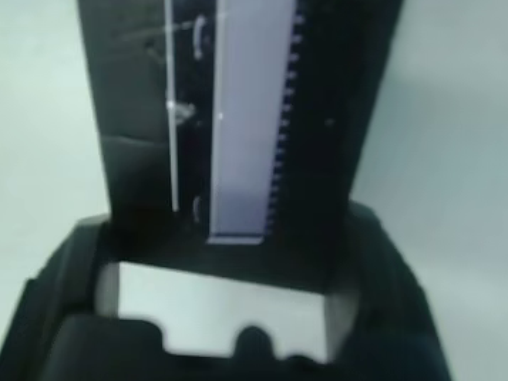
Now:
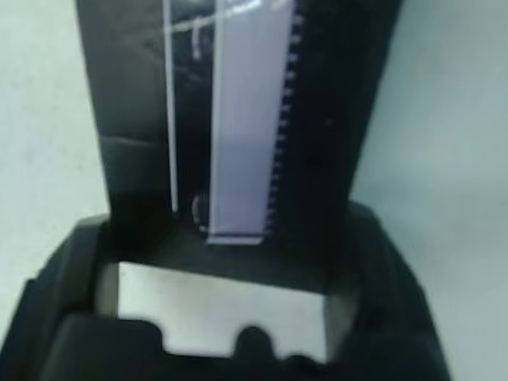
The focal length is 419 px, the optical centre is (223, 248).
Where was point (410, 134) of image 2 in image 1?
[447, 57]
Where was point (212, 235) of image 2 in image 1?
moved
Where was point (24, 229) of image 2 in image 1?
hidden
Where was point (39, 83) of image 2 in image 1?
hidden
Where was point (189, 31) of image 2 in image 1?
moved
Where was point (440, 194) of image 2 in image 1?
[468, 102]
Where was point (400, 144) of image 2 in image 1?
[440, 64]
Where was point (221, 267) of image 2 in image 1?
on the gripper
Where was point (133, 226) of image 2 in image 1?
on the gripper
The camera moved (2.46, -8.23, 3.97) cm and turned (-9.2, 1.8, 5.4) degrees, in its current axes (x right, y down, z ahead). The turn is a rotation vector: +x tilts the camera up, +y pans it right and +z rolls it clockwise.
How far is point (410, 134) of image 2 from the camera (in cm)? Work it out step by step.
Match in image 1: (447, 57)
Lens distortion: small
Without the rotation = (447, 57) rotated by (9.2, -1.8, -5.4) degrees = (427, -50)
Disparity in y = -50 - 134 = -184 px
Pixels from centre = -50 - 248 = -298 px
Depth = (focal length × move down - pixels from centre × move ahead) / disparity = (419 × (-8.23) - (-298) × 3.97) / (-184) = (-3448.37 - (-1183.06)) / (-184) = -2265.31 / (-184) = 12.3 cm
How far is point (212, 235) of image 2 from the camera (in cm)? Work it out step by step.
Match in image 1: it moved, so can't triangulate
Estimated depth ≈ 9.9 cm
